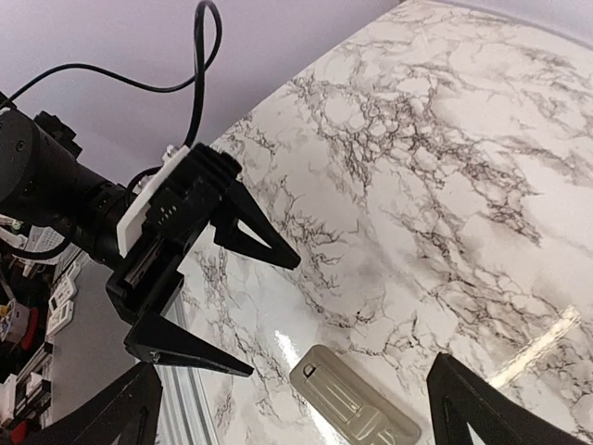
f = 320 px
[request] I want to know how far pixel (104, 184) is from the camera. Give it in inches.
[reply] 8.1 inches.
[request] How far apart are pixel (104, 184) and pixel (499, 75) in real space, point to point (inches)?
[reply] 18.8 inches.
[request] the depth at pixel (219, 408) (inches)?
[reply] 12.4 inches.
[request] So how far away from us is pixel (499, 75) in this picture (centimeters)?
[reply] 34.1 centimeters.
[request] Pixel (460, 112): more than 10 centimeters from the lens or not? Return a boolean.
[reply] True
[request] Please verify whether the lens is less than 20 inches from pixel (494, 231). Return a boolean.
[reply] True
